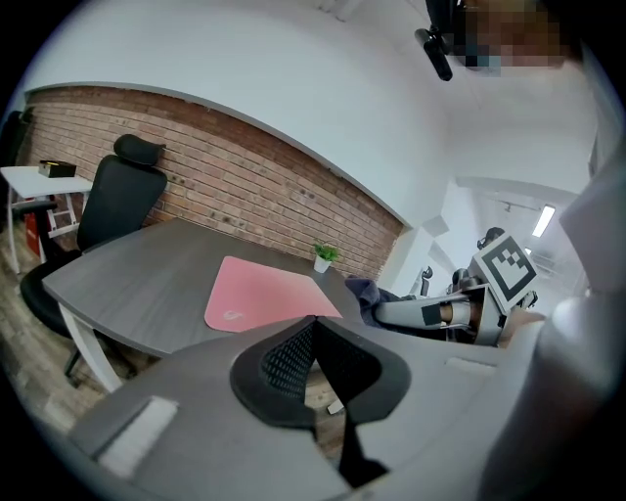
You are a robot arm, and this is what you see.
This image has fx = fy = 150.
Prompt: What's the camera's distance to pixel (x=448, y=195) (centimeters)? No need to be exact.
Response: I'd say 111 centimeters.

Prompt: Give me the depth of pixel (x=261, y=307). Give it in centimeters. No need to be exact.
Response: It's roughly 39 centimeters from the lens.

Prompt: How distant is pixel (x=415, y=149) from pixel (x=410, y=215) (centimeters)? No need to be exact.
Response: ~62 centimeters

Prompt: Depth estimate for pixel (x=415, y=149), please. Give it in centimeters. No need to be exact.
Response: Roughly 103 centimeters.

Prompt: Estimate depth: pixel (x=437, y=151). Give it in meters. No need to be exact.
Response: Estimated at 1.15 meters.

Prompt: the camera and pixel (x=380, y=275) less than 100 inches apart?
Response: yes

